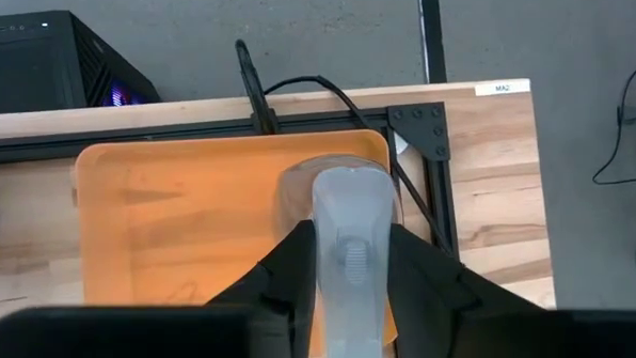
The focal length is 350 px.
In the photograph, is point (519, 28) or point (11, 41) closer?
point (11, 41)

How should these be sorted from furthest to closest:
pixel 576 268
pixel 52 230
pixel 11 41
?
pixel 576 268 > pixel 11 41 > pixel 52 230

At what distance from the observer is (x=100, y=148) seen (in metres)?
0.276

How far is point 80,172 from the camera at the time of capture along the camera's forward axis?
27.5 centimetres

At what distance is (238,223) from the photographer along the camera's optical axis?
34.9 centimetres

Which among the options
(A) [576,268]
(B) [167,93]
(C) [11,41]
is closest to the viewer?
(C) [11,41]

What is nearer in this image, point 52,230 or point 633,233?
point 52,230

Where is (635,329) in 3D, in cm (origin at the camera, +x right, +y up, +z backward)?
(3.2, -1.5, -3.5)

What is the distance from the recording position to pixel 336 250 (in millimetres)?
99

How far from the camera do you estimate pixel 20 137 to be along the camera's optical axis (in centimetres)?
31.1

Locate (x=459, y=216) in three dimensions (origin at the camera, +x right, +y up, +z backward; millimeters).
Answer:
(156, -41, -381)

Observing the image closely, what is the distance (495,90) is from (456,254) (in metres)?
0.191

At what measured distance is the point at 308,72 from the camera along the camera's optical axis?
1.224m

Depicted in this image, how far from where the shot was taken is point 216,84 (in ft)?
3.870

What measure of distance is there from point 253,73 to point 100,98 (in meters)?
0.580

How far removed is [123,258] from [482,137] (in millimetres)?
398

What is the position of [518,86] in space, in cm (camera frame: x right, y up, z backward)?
(23.0, 10.7, -39.6)

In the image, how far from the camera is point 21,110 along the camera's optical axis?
0.649 meters

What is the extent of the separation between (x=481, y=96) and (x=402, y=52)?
96.5 centimetres

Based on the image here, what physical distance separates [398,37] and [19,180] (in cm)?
122.7

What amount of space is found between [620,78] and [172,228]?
179.4cm

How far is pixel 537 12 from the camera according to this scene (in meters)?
1.362

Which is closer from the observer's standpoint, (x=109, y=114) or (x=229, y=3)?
(x=109, y=114)
